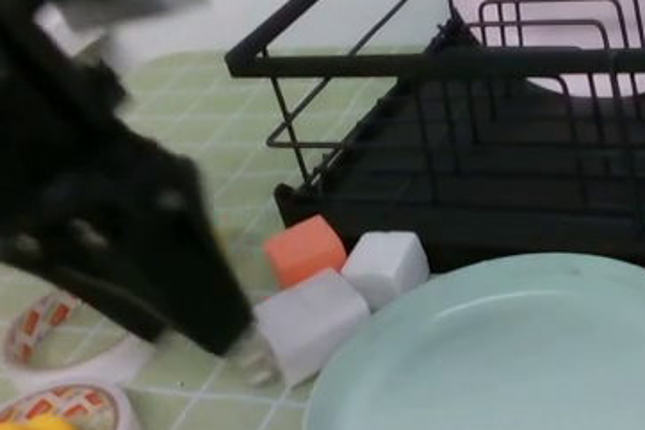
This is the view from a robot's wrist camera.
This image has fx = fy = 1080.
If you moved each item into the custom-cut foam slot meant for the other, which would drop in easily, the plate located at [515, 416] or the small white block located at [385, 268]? the small white block
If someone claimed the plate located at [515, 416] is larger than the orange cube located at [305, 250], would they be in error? no
